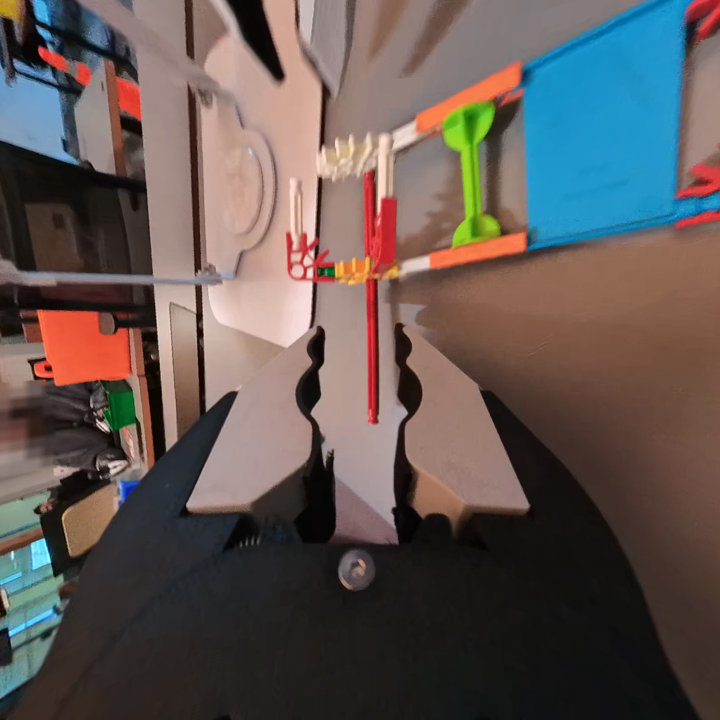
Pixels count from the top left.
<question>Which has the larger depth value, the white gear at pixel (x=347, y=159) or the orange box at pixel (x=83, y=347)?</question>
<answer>orange box</answer>
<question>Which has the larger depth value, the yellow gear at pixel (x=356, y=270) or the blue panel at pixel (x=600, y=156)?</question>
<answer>yellow gear</answer>
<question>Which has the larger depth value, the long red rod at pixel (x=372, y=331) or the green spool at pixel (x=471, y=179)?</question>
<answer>long red rod</answer>
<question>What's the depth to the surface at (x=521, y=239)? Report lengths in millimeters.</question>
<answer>109</answer>
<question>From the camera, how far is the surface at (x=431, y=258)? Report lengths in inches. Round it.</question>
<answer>5</answer>
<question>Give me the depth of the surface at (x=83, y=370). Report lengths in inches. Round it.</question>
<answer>53</answer>
